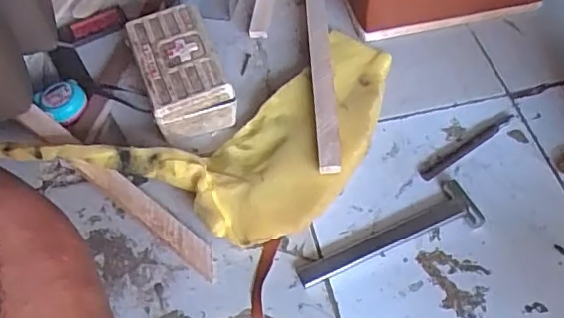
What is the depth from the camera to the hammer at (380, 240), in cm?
62.7
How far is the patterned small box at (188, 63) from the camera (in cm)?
72.2
